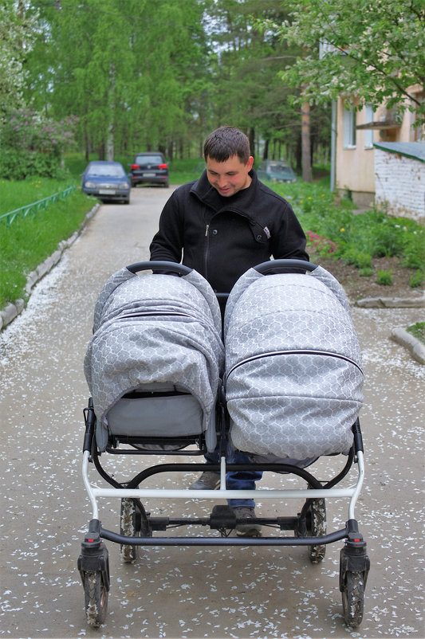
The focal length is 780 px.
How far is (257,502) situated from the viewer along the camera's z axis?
14.0 ft

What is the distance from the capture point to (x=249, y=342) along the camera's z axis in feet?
9.32

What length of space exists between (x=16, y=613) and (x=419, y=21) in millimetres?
7033

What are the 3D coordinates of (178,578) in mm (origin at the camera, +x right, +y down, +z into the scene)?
(-148, 1124, 3393)

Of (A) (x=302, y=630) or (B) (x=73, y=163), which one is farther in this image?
(B) (x=73, y=163)

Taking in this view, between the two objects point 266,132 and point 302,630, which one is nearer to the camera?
point 302,630

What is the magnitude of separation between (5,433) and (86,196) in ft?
60.1

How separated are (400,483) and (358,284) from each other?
585 centimetres

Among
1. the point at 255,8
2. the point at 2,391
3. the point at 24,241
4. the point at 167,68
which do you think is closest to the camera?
the point at 2,391

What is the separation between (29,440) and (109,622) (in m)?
2.25

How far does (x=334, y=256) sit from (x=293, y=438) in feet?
30.0

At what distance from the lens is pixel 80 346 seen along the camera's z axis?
7.55 meters

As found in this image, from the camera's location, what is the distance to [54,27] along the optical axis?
41.3m

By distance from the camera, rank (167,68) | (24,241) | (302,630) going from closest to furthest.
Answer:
1. (302,630)
2. (24,241)
3. (167,68)

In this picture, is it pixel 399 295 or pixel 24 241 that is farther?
pixel 24 241

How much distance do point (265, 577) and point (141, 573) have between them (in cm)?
54

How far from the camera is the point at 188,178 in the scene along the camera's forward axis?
4038 cm

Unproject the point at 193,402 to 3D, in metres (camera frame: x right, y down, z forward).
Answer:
(-0.07, 0.30, 2.82)

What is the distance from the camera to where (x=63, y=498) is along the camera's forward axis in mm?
4254

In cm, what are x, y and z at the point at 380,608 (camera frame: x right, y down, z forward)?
(67, 116, 314)

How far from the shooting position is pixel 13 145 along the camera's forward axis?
24.6 metres

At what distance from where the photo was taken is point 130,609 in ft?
10.3

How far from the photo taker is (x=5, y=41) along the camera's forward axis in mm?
20250
